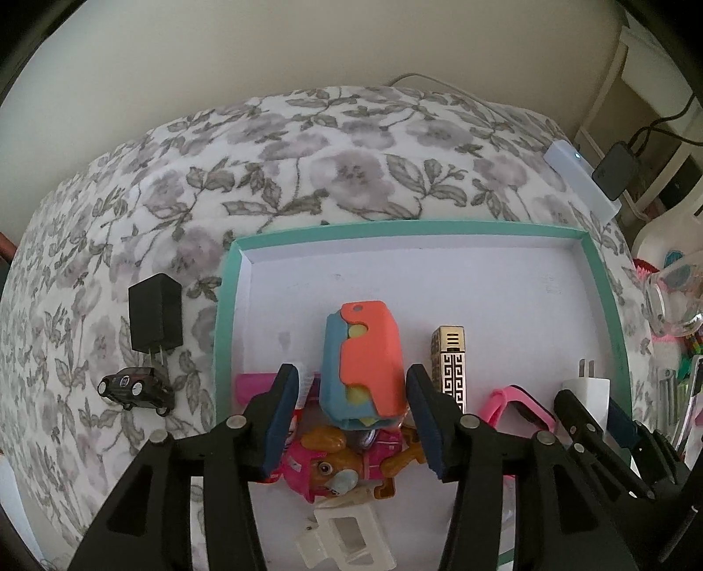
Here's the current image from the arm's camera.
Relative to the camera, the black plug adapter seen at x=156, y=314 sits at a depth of 15.7 cm.
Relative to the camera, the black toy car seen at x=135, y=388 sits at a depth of 13.3 cm.
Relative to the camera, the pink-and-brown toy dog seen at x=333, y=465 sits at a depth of 11.4 cm.
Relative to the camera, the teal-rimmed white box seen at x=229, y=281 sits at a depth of 16.1 cm.
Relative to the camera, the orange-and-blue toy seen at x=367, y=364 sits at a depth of 12.8 cm.
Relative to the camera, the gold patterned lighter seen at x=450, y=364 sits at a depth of 14.1 cm.
